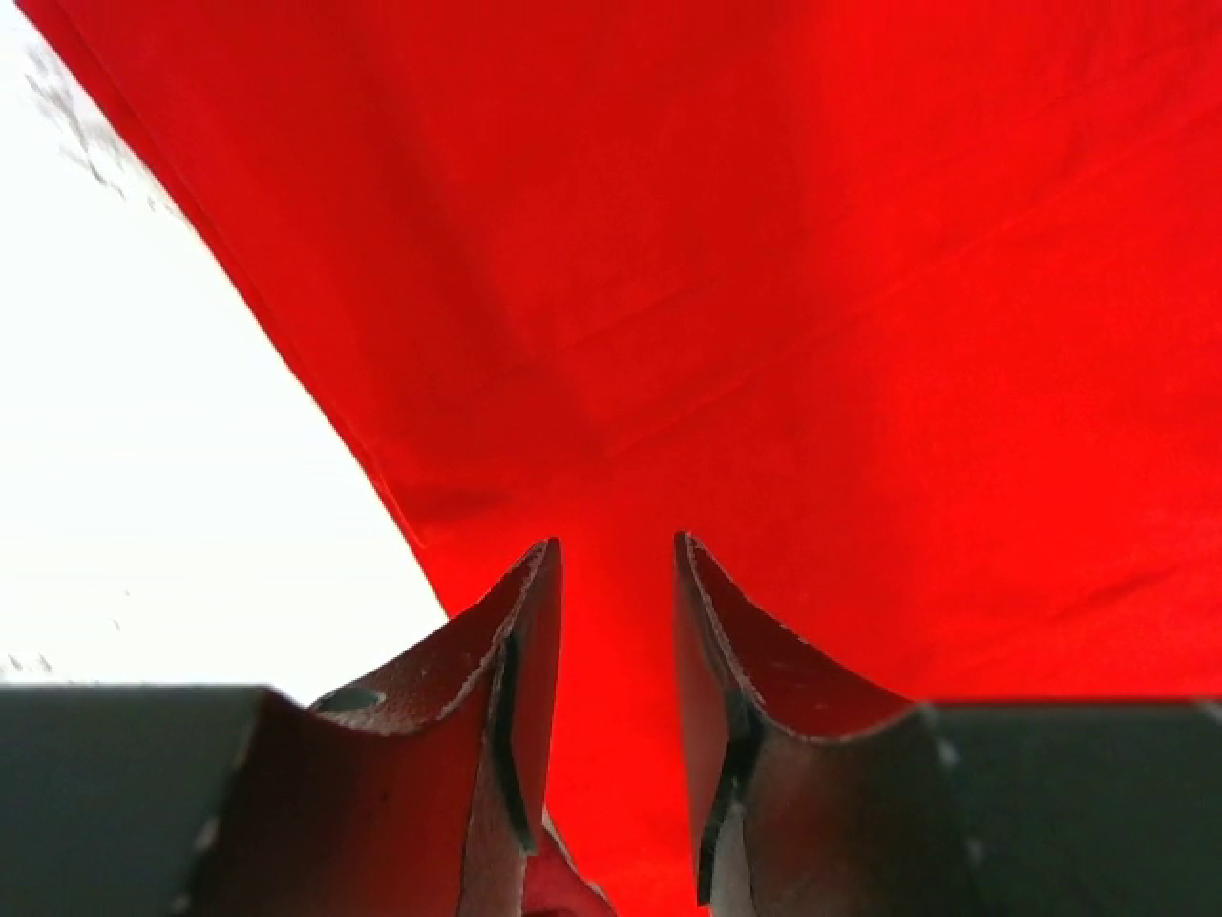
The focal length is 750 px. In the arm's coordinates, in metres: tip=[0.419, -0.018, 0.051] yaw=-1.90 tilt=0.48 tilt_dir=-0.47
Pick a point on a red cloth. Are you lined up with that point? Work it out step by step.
Red cloth: at (837, 291)
Going straight down, the gripper lands at: (604, 478)
Error right in the picture ≈ 0.054 m
Error up in the picture ≈ 0.044 m
Picture right, in the arm's axes = (cos(yaw), sin(yaw)) = (cos(-1.90), sin(-1.90)) = (-0.323, -0.946)
Picture up, in the arm's axes = (-sin(yaw), cos(yaw)) = (0.946, -0.323)
Move = error right · picture right + error up · picture up = 0.054 · (-0.323, -0.946) + 0.044 · (0.946, -0.323) = (0.024, -0.065) m
Target = tip + move = (0.419, -0.018) + (0.024, -0.065) = (0.443, -0.083) m
Length of the move = √(0.024² + (-0.065)²) = 0.069 m
Lined up (within 0.02 m)? 0.069 ≥ 0.02, so no
